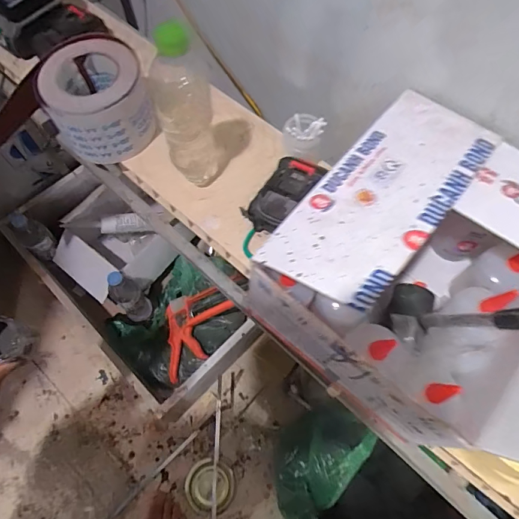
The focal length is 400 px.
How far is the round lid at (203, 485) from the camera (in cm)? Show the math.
Edge pixels: (207, 457), (207, 514)
Physical size ≈ 11.2 cm
Size in the image = 514 - 457 = 57 px
Distance from the camera = focal length * physical size / size in the image = 400 * 11.2 / 57 = 78.6 cm
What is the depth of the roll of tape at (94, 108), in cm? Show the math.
Edge pixels: (76, 36), (116, 163)
Physical size ≈ 18.8 cm
Size in the image = sqrt((116 - 76)^2 + (163 - 36)^2) = 133 px
Distance from the camera = focal length * physical size / size in the image = 400 * 18.8 / 133 = 56.5 cm
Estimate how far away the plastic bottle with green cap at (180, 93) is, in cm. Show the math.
Edge pixels: (164, 21), (204, 187)
Physical size ≈ 20.7 cm
Size in the image = sqrt((204 - 164)^2 + (187 - 21)^2) = 171 px
Distance from the camera = focal length * physical size / size in the image = 400 * 20.7 / 171 = 48.4 cm
